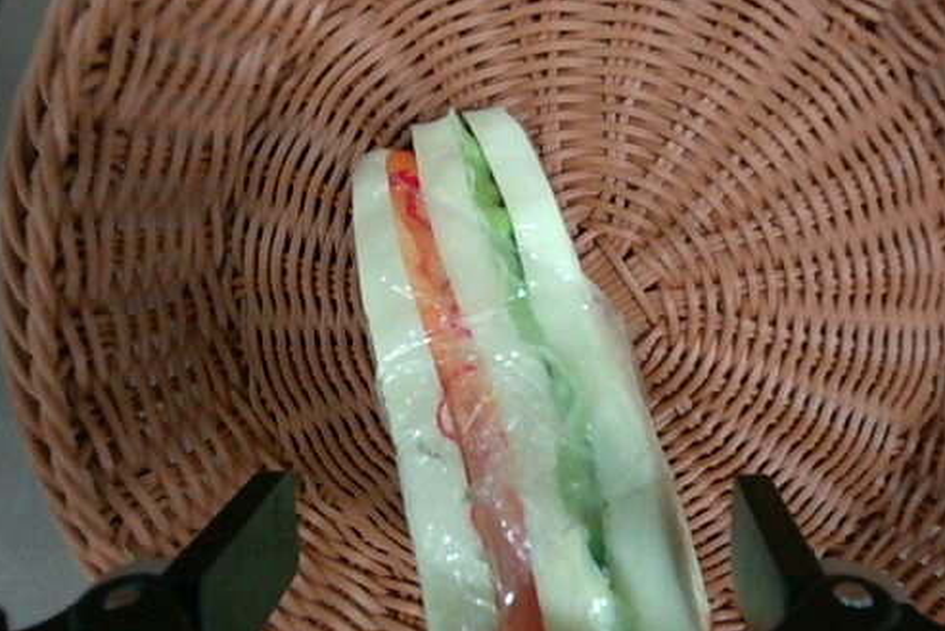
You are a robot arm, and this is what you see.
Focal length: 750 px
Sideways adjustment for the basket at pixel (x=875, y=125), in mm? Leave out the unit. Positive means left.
-97

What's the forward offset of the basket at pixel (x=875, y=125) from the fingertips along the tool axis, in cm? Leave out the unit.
5.8

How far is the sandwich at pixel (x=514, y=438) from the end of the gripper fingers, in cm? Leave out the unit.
2.4

